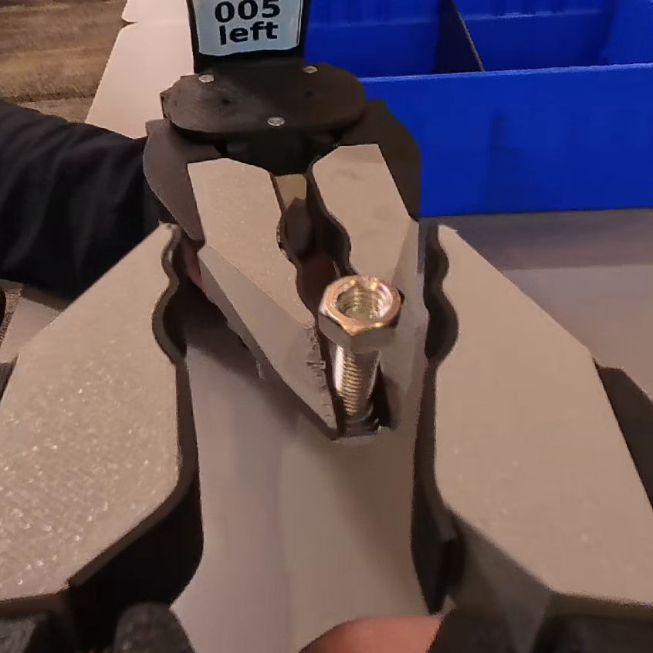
- larger camera distance the bolt near x=356, y=366 or the blue divided bin near x=570, y=141: The blue divided bin.
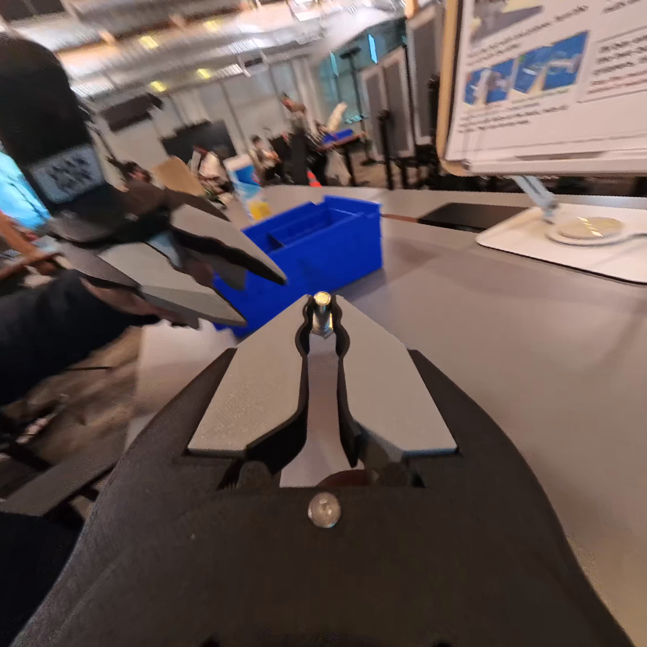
- larger camera distance the silver bolt near x=322, y=316 or the surface at x=572, y=479: The surface at x=572, y=479.
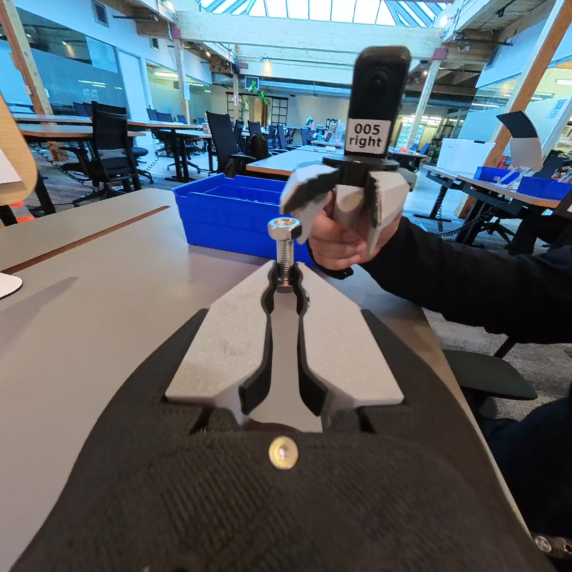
- larger camera distance the surface at x=486, y=253 or the upright silver bolt near x=284, y=244: The surface at x=486, y=253.
